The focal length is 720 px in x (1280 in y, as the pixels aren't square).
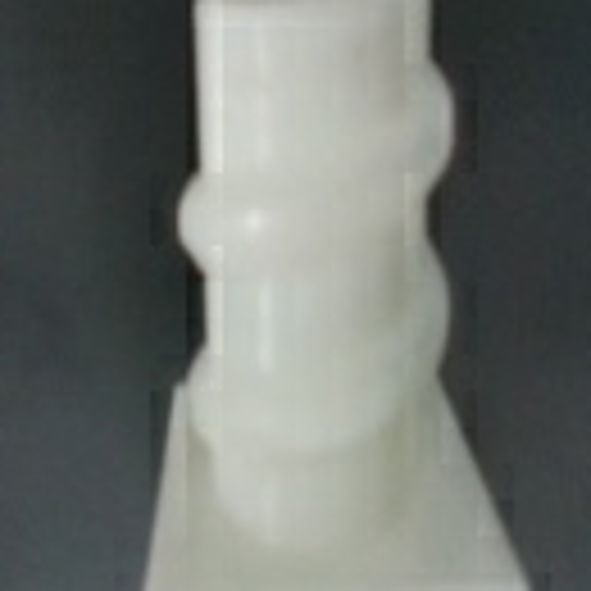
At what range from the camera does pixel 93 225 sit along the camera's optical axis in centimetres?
12.3

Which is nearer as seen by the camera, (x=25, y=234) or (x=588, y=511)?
(x=25, y=234)

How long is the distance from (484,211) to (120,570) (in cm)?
7.6

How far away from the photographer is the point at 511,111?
0.423 ft

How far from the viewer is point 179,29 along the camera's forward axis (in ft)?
0.39

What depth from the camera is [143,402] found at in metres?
0.13

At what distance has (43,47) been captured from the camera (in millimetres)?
118

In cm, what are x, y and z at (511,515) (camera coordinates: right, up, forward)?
(4.2, -2.4, 14.0)

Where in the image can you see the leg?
(320, 438)

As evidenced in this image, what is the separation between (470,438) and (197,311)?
5.3 centimetres

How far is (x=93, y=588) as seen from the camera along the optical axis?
13.2 cm

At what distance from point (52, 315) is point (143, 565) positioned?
3.1 cm

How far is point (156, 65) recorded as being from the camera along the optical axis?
120 mm

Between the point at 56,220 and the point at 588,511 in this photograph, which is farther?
the point at 588,511

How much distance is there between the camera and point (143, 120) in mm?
121

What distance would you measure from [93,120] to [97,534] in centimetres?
4.3

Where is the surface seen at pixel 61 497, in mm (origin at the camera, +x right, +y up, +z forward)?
(-43, -21, 129)
